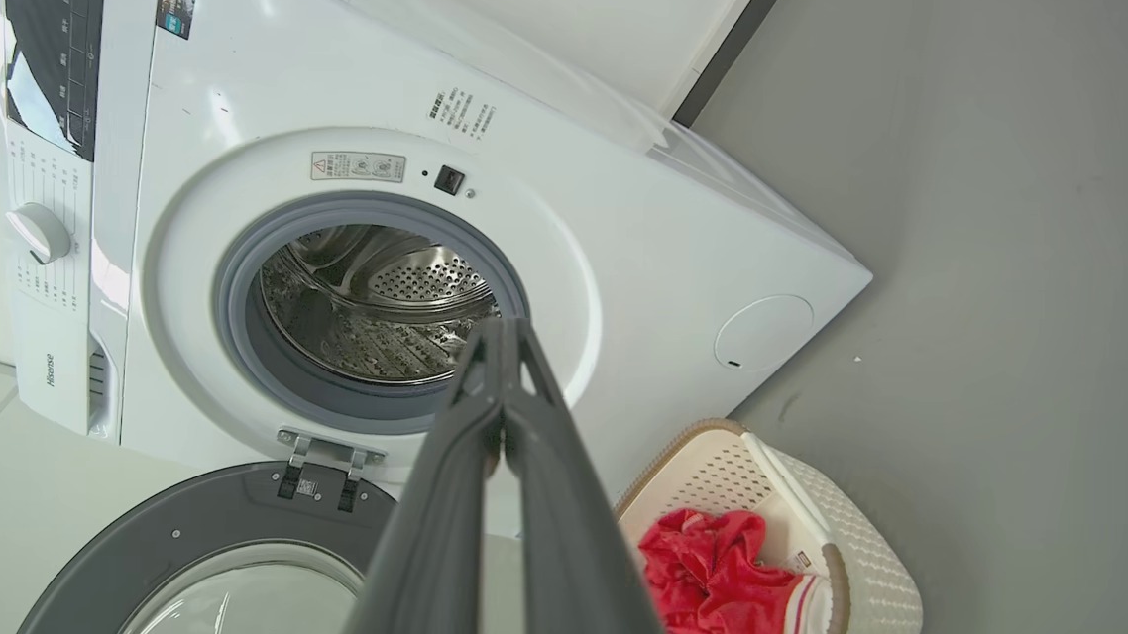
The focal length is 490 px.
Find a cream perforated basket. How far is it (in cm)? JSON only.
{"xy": [717, 475], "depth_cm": 56.3}
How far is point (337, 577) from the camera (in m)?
0.571
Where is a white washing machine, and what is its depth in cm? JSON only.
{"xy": [324, 177], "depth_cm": 44.1}
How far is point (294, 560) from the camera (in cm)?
56.4
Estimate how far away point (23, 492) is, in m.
0.921
